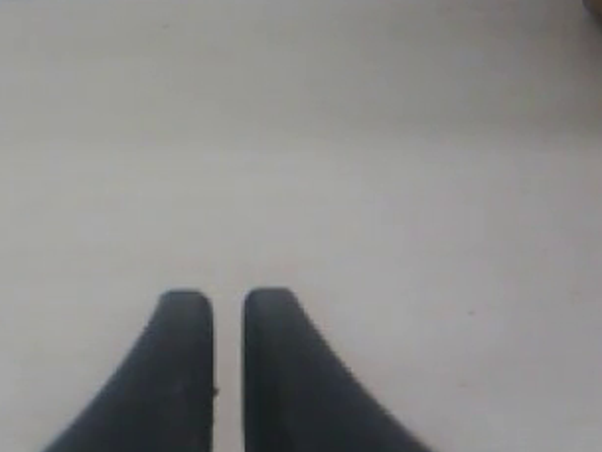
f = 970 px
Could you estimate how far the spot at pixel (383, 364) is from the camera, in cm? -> 37.3 cm.
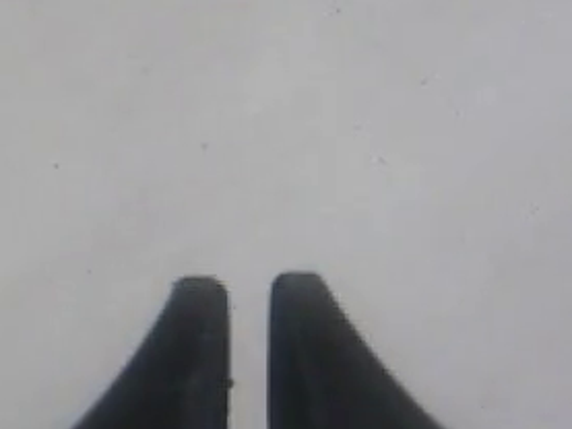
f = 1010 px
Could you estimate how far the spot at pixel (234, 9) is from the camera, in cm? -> 37.0 cm.
